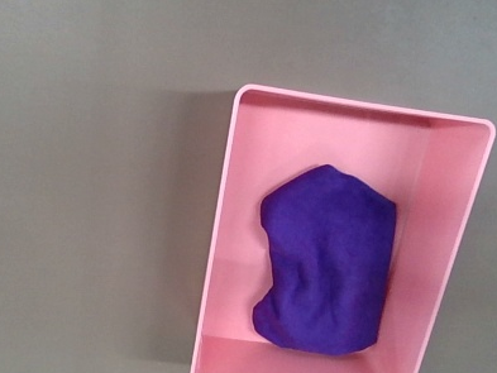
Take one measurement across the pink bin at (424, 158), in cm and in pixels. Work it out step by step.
Physical size: about 25.3 cm
Edges: (212, 234), (449, 272)
Size in pixels = sqrt((449 - 212)^2 + (272 - 234)^2) = 240 px
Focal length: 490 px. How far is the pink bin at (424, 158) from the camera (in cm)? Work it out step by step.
Distance = focal length * physical size / size in pixels = 490 * 25.3 / 240 = 51.7 cm
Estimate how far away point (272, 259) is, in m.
0.57
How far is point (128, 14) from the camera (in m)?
0.50
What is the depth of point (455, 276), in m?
0.60
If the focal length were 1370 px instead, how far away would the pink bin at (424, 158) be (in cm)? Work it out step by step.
Distance = focal length * physical size / size in pixels = 1370 * 25.3 / 240 = 144.4 cm
